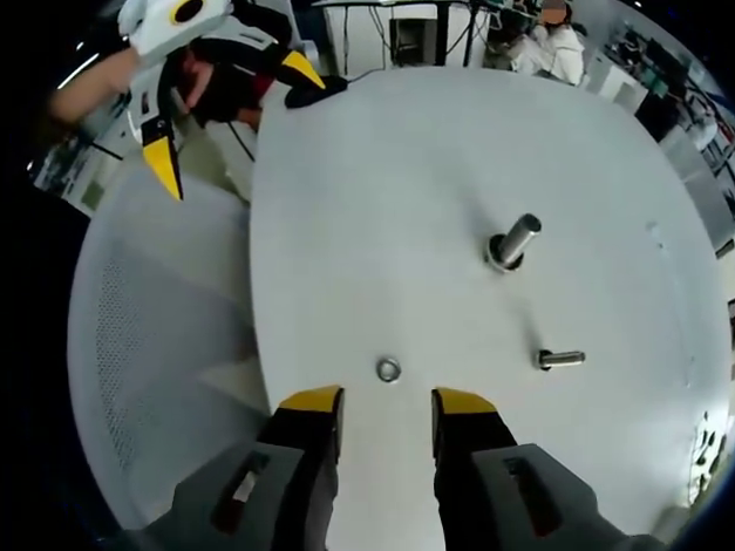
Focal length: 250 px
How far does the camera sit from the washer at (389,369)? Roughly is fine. 0.18m.
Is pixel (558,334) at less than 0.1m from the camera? No.
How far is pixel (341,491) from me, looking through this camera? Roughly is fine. 0.15m.
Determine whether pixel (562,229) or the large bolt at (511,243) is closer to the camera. The large bolt at (511,243).
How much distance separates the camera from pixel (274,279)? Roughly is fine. 0.22m.
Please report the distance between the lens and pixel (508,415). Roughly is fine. 0.16m.
